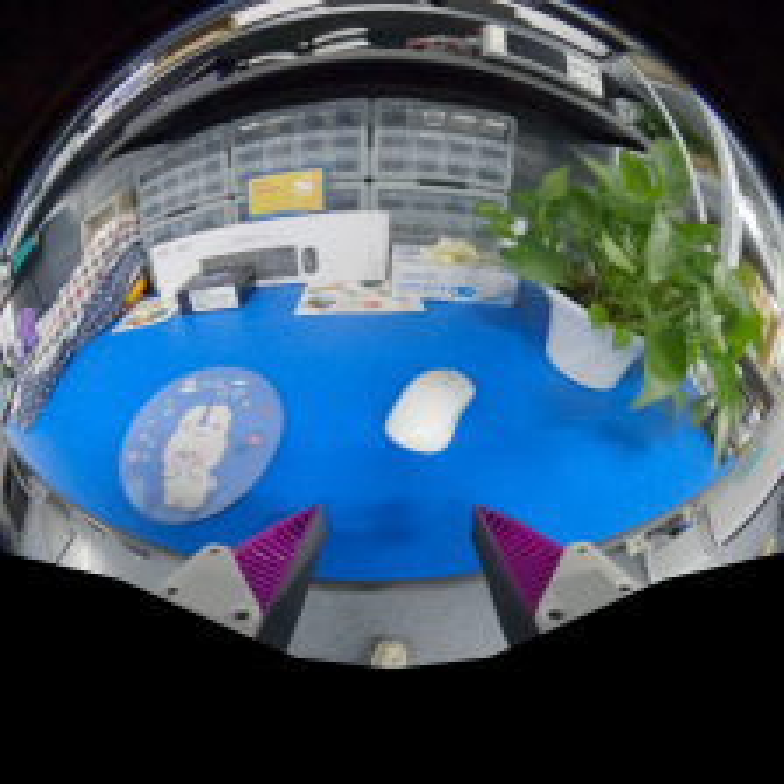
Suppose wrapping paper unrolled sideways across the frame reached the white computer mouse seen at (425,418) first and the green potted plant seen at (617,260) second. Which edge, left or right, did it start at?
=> left
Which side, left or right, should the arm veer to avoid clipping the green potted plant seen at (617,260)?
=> left
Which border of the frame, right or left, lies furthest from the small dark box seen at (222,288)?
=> right
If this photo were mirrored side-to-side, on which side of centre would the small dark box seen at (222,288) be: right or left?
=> right
